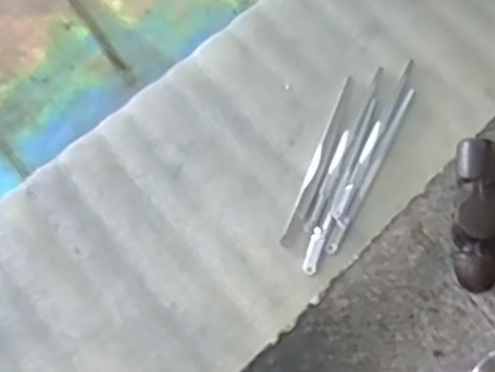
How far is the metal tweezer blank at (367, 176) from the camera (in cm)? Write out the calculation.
Edge pixels: (406, 83), (324, 252)
Physical span ≈ 10.2 cm
Span in the image = √((406 - 324)² + (252 - 83)²) = 188 px
Focal length ≈ 700 px
Distance from the camera = focal length · physical span / span in the image = 700 · 10.2 / 188 = 38.0 cm
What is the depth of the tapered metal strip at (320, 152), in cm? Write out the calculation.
Edge pixels: (351, 82), (284, 246)
Physical span ≈ 9.7 cm
Span in the image = √((351 - 284)² + (246 - 82)²) = 177 px
Distance from the camera = focal length · physical span / span in the image = 700 · 9.7 / 177 = 38.4 cm
